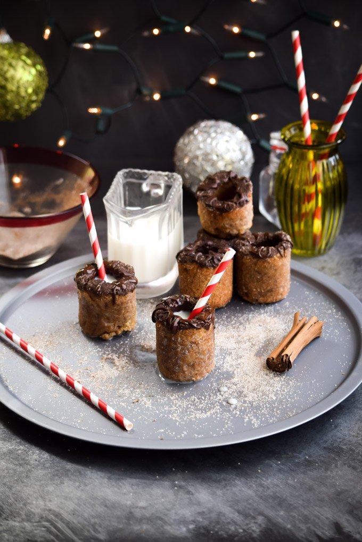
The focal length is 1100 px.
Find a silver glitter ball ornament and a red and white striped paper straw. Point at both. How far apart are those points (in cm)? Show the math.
Silver glitter ball ornament: pixel (212, 152), depth ≈ 111.7 cm
Red and white striped paper straw: pixel (301, 86), depth ≈ 100.9 cm
Difference across the image ≈ 9.2 cm
Depth difference = 111.7 − 100.9 = 10.8 cm
Distance = √(difference across the image² + depth difference²) = √(9.2² + 10.8²) = 14.2 cm
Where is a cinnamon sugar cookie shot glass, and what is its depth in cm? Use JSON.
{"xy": [184, 339], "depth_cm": 85.9}
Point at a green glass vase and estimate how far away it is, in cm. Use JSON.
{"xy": [311, 188], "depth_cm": 103.8}
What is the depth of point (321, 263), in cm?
106.2
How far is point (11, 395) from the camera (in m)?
0.857
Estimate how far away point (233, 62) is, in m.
1.188
